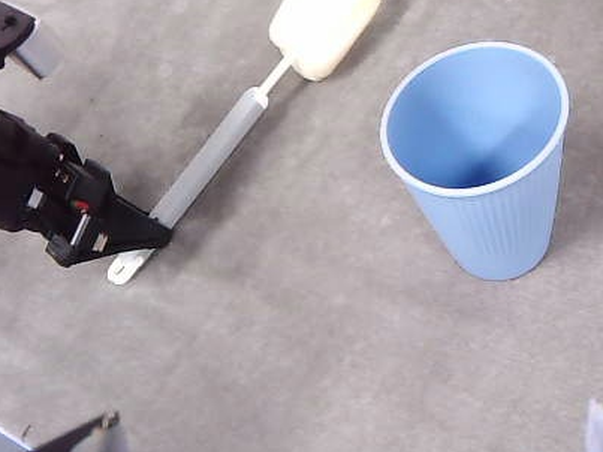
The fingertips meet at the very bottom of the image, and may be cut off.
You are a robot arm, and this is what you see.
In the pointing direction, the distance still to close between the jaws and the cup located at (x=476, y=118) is 23.8 centimetres.
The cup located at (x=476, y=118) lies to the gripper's right.
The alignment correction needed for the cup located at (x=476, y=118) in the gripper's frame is 5.8 centimetres right and 3.4 centimetres up.
